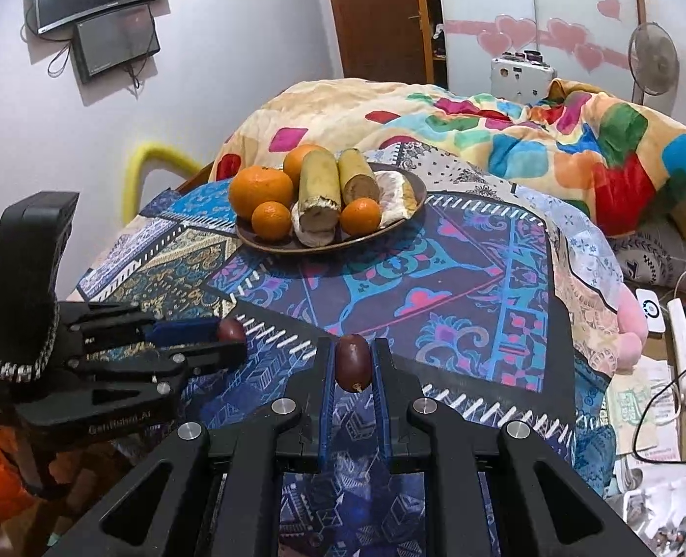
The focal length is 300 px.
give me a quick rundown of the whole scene Looks like a bedroom, with a blue patterned cloth spread out in front and a plate of fruit on it. Black gripper jaws are in the foreground with a small dark reddish-brown oval item between the front pair. Behind are a multicoloured duvet, a fan and a pale wall with dark panels mounted on it.
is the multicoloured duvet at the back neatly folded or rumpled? It's rumpled and bunched up.
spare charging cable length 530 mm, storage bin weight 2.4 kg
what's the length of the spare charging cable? 530 mm
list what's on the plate orange round fruits, cut banana-like pieces, some whitish pieces
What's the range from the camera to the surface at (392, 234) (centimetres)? 26.7 centimetres
